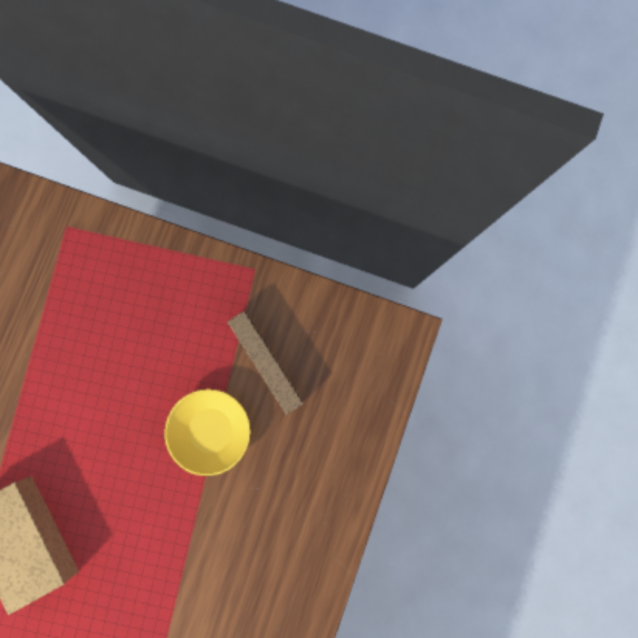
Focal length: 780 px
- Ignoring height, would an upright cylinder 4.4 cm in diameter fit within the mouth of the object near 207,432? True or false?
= true
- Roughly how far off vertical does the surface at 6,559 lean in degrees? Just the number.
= 90
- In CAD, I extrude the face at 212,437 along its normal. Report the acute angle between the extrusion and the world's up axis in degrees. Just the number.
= 0
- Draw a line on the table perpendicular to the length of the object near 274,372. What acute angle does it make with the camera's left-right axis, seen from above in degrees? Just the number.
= 35
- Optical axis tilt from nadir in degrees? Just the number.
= 4
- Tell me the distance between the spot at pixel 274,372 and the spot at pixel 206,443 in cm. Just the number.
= 11.9
